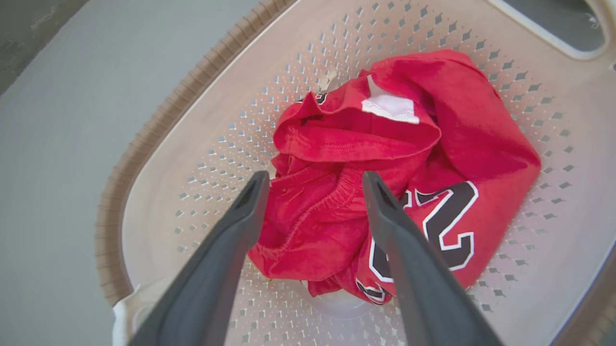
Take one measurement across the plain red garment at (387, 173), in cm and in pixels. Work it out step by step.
Real size: about 19.8 cm
Edge pixels: (278, 151), (522, 202)
Apparent size = sqrt((522 - 278)^2 + (202 - 151)^2) = 249 px
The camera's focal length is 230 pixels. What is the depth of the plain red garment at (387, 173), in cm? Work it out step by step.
Depth = focal length * real size / apparent size = 230 * 19.8 / 249 = 18.3 cm
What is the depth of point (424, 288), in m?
0.06
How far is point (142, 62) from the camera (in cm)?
30.1
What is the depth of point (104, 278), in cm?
10.5
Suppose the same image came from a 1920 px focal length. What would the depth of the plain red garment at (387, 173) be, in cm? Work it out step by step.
Depth = focal length * real size / apparent size = 1920 * 19.8 / 249 = 152.7 cm
